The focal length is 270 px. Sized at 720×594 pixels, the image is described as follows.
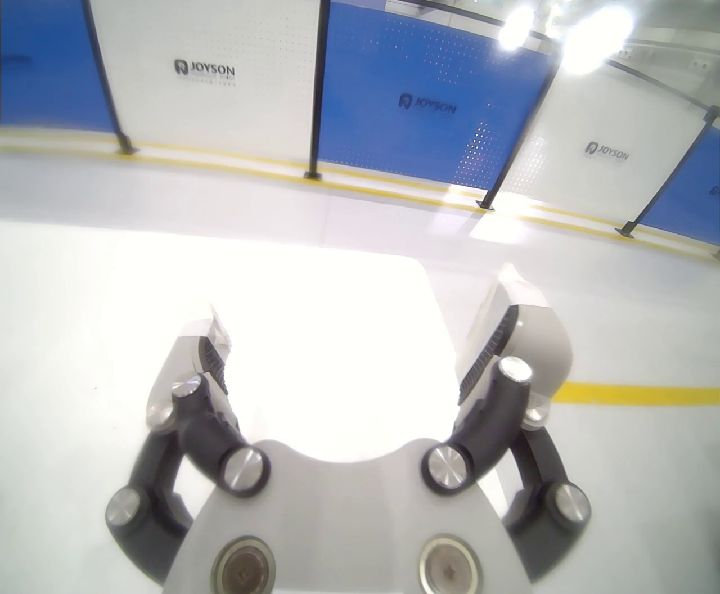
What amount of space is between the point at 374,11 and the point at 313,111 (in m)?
0.654

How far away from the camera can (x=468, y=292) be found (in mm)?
1450

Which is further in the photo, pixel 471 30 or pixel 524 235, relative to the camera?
pixel 524 235

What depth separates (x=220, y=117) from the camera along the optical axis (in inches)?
72.92

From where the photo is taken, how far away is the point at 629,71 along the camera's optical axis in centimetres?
154.7

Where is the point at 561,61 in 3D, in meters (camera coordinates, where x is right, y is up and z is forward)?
(1.291, 1.428, 1.563)

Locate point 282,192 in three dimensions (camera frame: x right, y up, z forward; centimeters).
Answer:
(-51.3, 66.2, 187.1)

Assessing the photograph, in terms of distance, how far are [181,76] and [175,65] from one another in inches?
2.67

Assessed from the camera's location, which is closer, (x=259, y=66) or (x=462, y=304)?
(x=462, y=304)

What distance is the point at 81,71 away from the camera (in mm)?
1608

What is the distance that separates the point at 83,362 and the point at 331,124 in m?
2.013

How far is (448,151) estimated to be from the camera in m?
1.970

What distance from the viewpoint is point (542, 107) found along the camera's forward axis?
68.72 inches

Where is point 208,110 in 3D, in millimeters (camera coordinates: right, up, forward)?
(-1028, 1239, 1821)

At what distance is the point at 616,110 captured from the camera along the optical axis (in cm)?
171.1

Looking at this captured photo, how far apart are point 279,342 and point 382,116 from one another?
1.966 meters

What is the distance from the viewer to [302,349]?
0.320 metres

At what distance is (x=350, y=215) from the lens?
5.878ft

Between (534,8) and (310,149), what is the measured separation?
1.608m

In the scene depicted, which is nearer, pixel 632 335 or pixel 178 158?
pixel 632 335

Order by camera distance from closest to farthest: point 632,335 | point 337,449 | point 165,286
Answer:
point 337,449 → point 165,286 → point 632,335

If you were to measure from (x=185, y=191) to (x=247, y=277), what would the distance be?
1.745 m

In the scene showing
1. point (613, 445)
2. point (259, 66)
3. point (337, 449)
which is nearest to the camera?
point (337, 449)
